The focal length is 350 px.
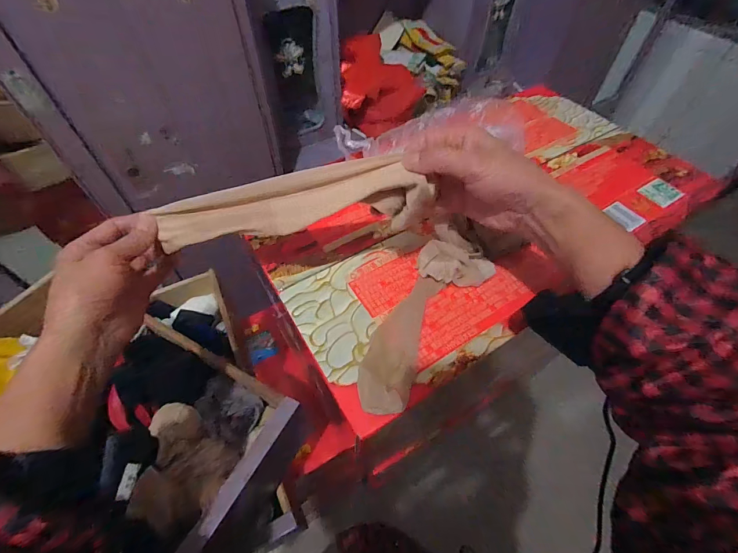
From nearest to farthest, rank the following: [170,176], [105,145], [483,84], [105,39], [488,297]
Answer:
[488,297] < [105,39] < [105,145] < [170,176] < [483,84]

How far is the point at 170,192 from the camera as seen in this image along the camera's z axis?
843 mm

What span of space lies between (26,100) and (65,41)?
11.9 cm

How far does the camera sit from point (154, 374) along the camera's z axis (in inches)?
19.56

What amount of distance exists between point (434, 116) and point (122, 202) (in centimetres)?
71.0

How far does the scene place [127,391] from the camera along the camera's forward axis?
467mm

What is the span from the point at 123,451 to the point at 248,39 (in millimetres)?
765

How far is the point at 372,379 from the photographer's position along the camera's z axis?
311 millimetres

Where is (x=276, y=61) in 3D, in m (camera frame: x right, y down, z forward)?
(-0.255, -0.593, 0.969)

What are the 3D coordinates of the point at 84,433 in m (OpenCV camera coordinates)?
(-0.199, 0.110, 0.246)

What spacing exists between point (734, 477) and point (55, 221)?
134.9 centimetres

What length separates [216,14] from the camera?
66.0 centimetres

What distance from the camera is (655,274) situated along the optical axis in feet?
0.78

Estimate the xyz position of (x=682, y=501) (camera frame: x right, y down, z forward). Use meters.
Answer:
(0.200, 0.144, 0.225)

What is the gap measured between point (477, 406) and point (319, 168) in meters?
1.12

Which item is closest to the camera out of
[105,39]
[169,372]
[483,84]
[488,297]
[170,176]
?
[488,297]

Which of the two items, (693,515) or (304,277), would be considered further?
(304,277)

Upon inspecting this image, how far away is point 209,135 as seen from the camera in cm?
83.0

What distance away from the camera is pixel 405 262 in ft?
1.32

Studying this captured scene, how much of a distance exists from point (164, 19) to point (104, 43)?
0.11m

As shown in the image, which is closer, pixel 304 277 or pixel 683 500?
pixel 683 500

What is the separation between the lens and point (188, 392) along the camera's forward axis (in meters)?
0.51

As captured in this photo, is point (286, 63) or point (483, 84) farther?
point (483, 84)
